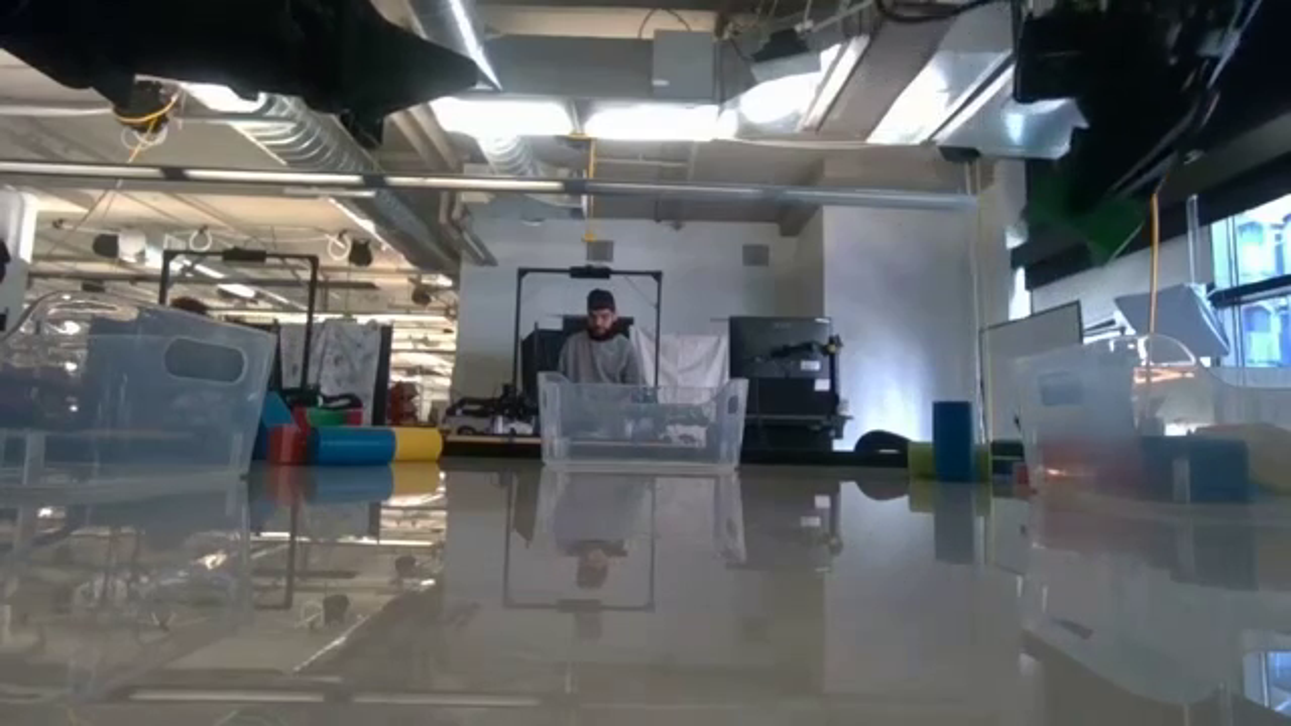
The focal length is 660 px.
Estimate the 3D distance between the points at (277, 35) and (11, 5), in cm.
17.3
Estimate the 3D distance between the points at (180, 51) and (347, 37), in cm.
9.7
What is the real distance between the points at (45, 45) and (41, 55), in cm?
1.0
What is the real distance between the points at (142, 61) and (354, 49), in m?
0.123
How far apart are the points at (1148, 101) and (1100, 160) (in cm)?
3.7
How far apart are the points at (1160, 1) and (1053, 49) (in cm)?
8.6
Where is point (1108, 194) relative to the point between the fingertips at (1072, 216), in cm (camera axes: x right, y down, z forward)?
1.4, -1.1, -1.1
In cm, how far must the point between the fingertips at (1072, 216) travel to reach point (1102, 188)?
2.1
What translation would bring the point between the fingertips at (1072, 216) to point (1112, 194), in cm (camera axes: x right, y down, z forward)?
2.5, -1.4, 0.1
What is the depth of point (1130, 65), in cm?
38.5
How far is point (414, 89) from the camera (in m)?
0.404
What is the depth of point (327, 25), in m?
0.367
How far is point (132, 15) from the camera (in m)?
0.363
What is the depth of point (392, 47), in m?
0.394
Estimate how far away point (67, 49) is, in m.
0.370
